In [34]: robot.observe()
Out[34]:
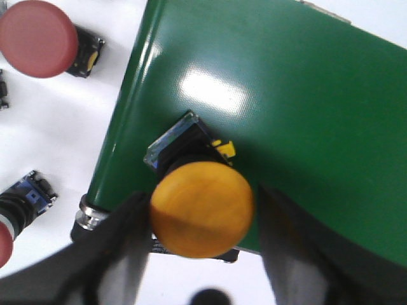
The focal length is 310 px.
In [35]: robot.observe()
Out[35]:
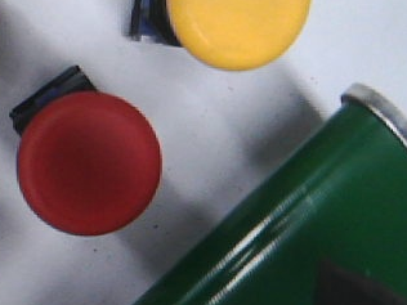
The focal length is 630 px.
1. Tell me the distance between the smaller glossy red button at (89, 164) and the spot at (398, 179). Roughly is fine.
4 inches
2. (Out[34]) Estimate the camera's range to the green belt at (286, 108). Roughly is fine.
7 inches
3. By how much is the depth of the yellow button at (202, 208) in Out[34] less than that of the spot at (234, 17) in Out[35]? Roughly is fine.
2 inches
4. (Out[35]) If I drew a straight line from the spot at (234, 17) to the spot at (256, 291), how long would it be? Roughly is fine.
3 inches
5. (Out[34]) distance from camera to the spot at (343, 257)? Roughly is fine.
3 inches
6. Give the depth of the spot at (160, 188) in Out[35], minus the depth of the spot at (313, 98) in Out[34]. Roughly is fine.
2 inches
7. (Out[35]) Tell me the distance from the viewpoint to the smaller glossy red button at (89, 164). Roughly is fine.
6 inches
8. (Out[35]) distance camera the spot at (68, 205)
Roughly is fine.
6 inches
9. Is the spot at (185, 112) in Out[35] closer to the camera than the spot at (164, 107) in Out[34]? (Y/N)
N
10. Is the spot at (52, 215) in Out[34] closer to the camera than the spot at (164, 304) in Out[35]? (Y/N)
N
